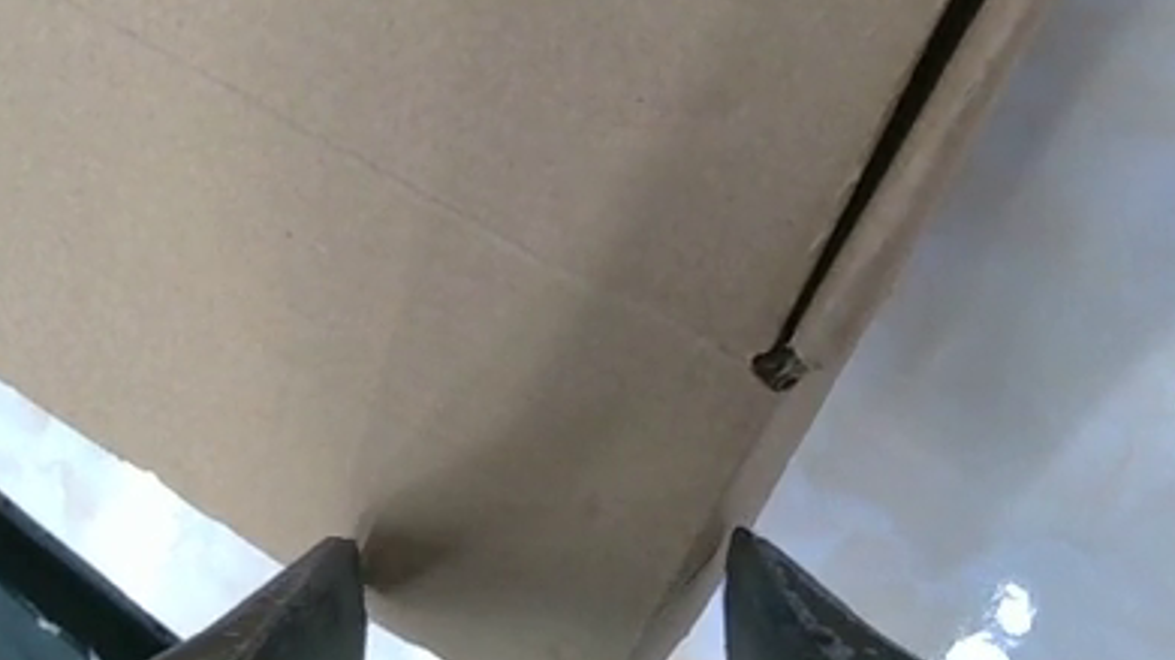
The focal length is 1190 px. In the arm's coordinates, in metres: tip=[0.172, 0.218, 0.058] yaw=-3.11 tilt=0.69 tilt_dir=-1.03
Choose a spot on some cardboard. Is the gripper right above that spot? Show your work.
Cardboard: pixel (357, 76)
Going straight down, the gripper lands at: (545, 561)
Error right in the image ≈ -0.018 m
Error up in the image ≈ 0.059 m
Image right, in the arm's axes = (cos(yaw), sin(yaw)) = (cos(-3.11), sin(-3.11)) = (-1.000, -0.032)
Image up, in the arm's axes = (-sin(yaw), cos(yaw)) = (0.032, -1.000)
Move = error right · image right + error up · image up = -0.018 · (-1.000, -0.032) + 0.059 · (0.032, -1.000) = (0.020, -0.058) m
New position = tip + move = (0.172, 0.218) + (0.020, -0.058) = (0.192, 0.160) m
Length of the move = √(0.020² + (-0.058)²) = 0.061 m
Lined up (within 0.02 m)? 0.061 ≥ 0.02, so no
